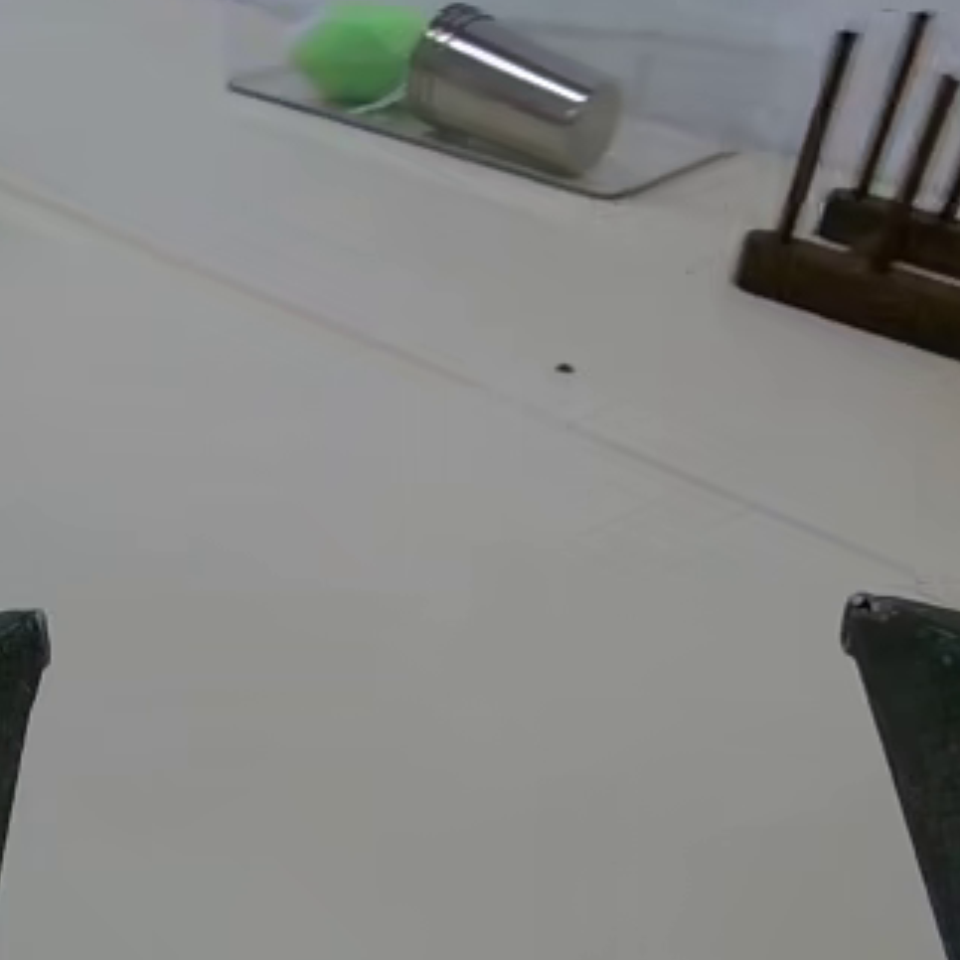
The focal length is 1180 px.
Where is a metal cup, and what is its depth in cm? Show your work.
Pixel: (493, 87)
Edge pixels: (416, 47), (611, 145)
Apparent span = sqrt((611 - 416)^2 + (145 - 47)^2) = 218 px
True span ≈ 10.4 cm
Depth = focal length * true span / apparent span = 1180 * 10.4 / 218 = 56.3 cm
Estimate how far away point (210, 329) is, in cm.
36.4
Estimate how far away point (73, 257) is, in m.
0.403
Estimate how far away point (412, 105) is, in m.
0.568
